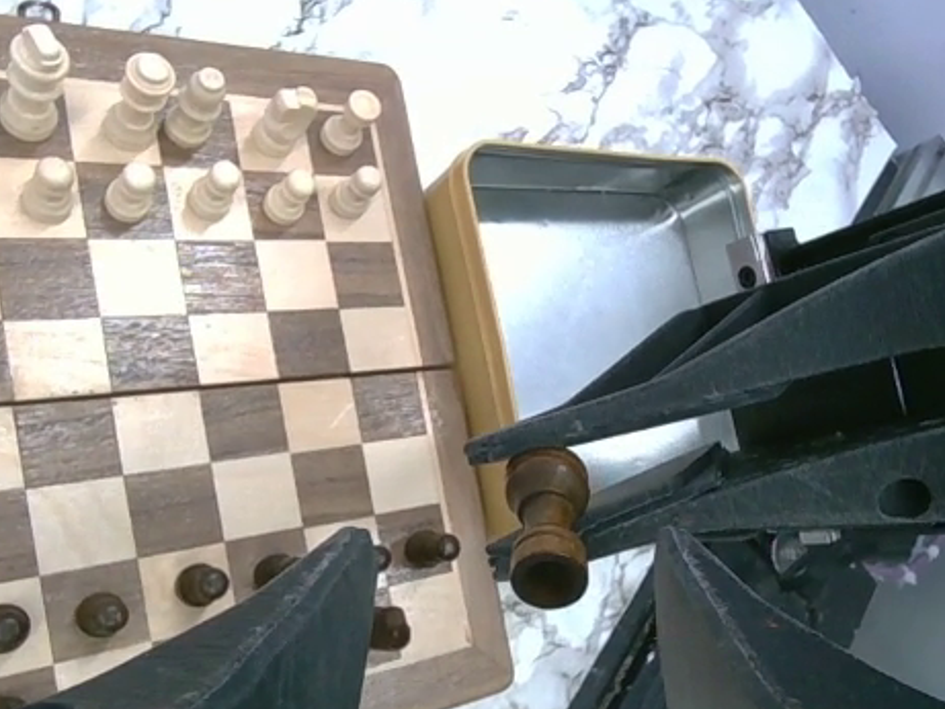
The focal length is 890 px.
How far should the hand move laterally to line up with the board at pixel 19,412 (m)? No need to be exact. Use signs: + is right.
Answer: -0.17
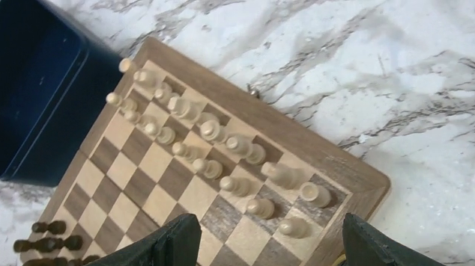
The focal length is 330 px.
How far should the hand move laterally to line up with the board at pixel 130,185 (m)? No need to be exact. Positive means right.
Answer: -0.14
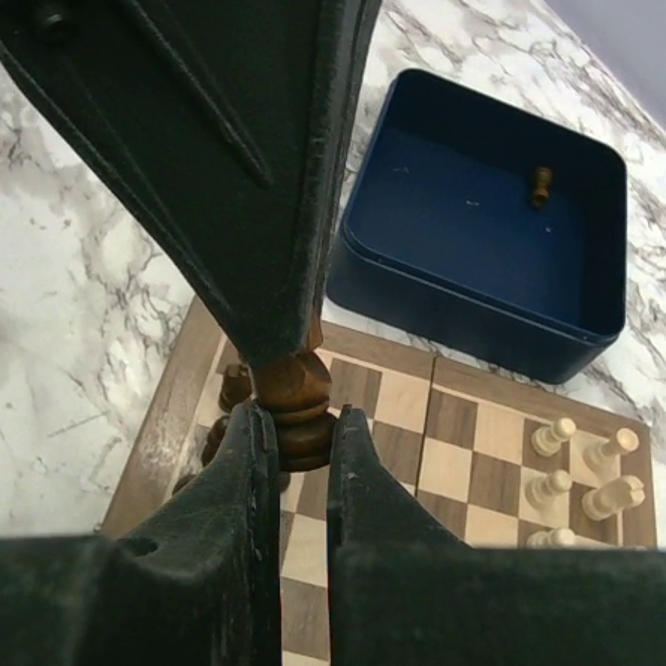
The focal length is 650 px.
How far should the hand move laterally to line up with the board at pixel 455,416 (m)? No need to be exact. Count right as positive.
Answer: +0.07
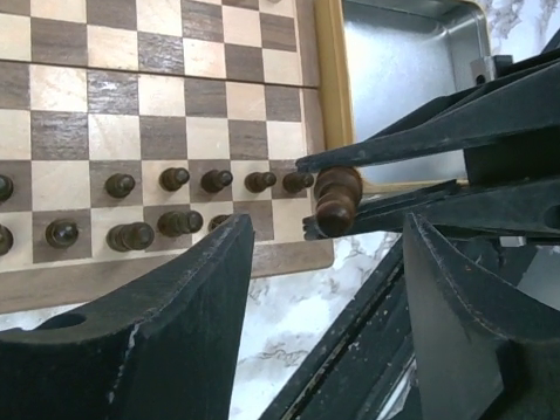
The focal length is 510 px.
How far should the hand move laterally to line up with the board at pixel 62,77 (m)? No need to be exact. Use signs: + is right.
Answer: -0.17
